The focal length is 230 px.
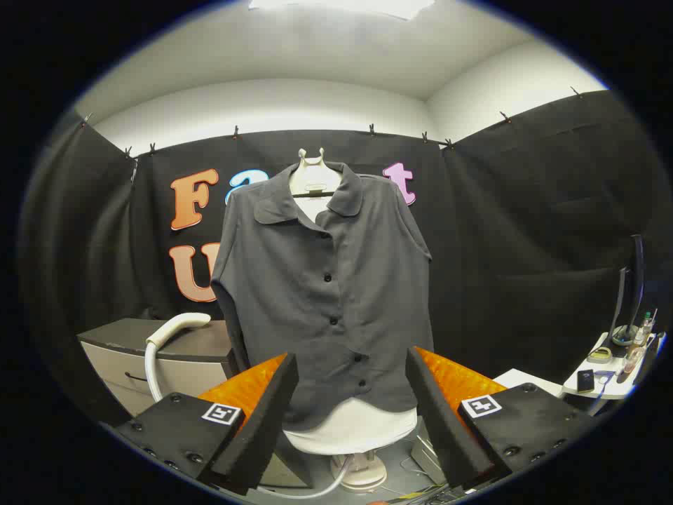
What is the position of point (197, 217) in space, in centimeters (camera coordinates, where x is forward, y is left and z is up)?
(103.6, 73.1, 21.5)

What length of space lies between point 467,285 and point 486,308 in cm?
20.1

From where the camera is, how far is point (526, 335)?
80.5cm

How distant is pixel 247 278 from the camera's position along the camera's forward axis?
0.43 m

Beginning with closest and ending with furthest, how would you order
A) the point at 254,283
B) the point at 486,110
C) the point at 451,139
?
the point at 254,283
the point at 486,110
the point at 451,139

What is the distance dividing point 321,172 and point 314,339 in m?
0.43

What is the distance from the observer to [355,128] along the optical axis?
4.252 feet

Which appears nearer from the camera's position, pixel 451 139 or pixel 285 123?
pixel 285 123

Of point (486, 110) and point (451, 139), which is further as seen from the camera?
point (451, 139)

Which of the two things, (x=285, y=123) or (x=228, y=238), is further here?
(x=285, y=123)

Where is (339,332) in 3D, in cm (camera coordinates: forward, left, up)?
(43.7, -0.5, -18.5)

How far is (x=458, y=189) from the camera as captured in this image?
4.013 ft

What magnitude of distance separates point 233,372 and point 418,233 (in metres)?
0.53

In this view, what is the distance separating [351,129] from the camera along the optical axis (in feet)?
4.21

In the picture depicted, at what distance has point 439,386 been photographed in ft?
0.28

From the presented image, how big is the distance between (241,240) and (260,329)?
0.21 metres

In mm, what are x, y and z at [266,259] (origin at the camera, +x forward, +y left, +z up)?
(450, 141, -15)

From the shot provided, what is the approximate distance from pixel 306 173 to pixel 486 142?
120.3 cm

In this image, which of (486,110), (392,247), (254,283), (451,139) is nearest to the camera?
(254,283)

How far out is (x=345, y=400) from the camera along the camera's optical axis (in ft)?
1.32

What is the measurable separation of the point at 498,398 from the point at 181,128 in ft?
5.95

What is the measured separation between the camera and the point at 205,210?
1.05m

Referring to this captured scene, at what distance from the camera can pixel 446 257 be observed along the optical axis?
1200 millimetres
